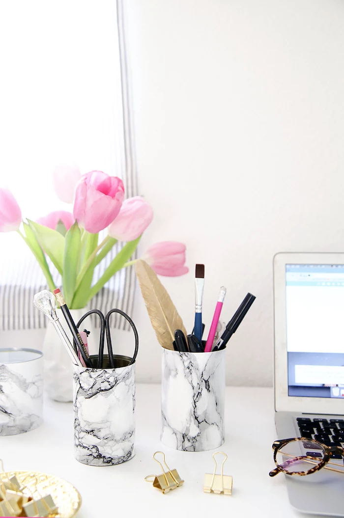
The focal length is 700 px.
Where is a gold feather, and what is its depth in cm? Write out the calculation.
Position in the image: (159, 305)
Edge pixels: (139, 259), (172, 349)
Span in the image = √((172 − 139)² + (349 − 259)²) = 96 px
True span ≈ 11.0 cm
Depth = focal length × true span / span in the image = 700 × 11.0 / 96 = 80.2 cm
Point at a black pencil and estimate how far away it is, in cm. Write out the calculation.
Position in the image: (72, 328)
Edge pixels: (56, 290), (91, 368)
Span in the image = √((91 − 56)² + (368 − 290)²) = 85 px
True span ≈ 9.1 cm
Depth = focal length × true span / span in the image = 700 × 9.1 / 85 = 74.9 cm
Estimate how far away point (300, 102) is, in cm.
97.1
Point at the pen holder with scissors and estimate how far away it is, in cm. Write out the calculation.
Position in the image: (105, 404)
Edge pixels: (101, 464), (112, 309)
Span in the image = √((112 − 101)² + (464 − 309)²) = 155 px
True span ≈ 16.2 cm
Depth = focal length × true span / span in the image = 700 × 16.2 / 155 = 73.2 cm
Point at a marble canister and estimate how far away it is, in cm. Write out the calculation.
Position in the image: (192, 399)
Edge pixels: (192, 352), (192, 451)
Span in the image = 451 − 352 = 99 px
True span ≈ 10.8 cm
Depth = focal length × true span / span in the image = 700 × 10.8 / 99 = 76.4 cm
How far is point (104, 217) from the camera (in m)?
0.860
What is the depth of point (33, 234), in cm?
92.6
